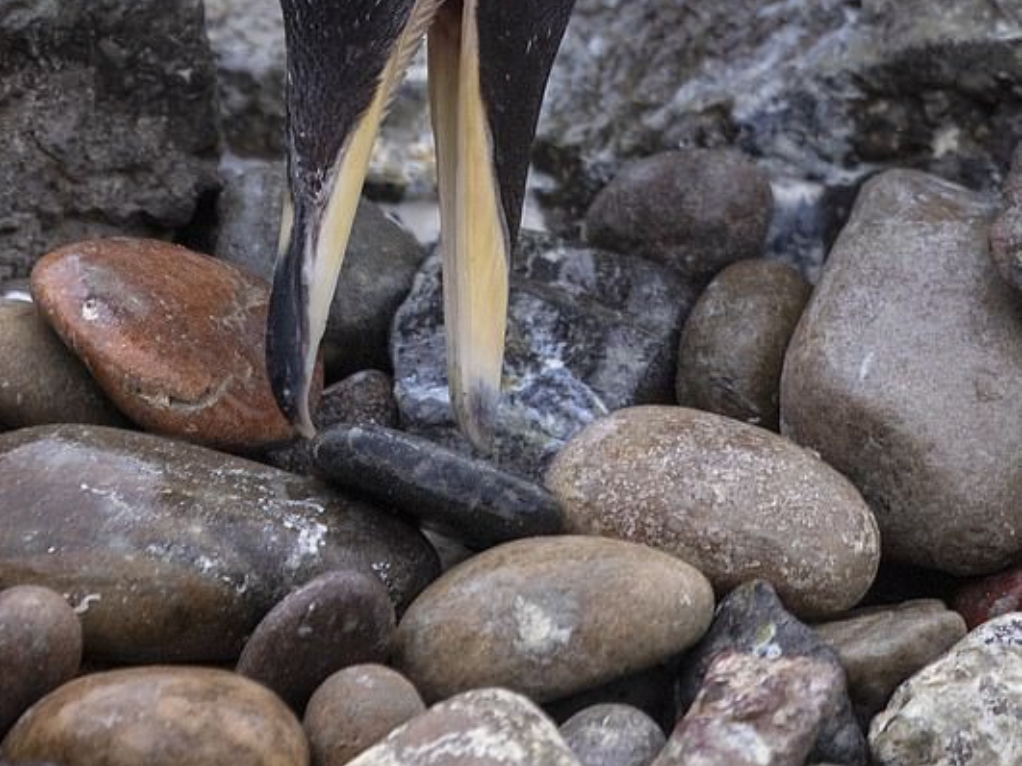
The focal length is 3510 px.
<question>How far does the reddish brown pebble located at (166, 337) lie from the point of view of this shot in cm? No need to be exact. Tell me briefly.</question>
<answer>Measured from the camera, the reddish brown pebble located at (166, 337) is 49 cm away.</answer>
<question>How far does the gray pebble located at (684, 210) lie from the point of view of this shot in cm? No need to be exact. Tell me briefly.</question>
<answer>Measured from the camera, the gray pebble located at (684, 210) is 54 cm away.</answer>
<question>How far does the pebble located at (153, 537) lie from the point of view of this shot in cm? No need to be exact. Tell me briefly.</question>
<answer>Measured from the camera, the pebble located at (153, 537) is 45 cm away.</answer>
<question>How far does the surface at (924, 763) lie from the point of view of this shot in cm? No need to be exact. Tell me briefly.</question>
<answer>Measured from the camera, the surface at (924, 763) is 43 cm away.</answer>
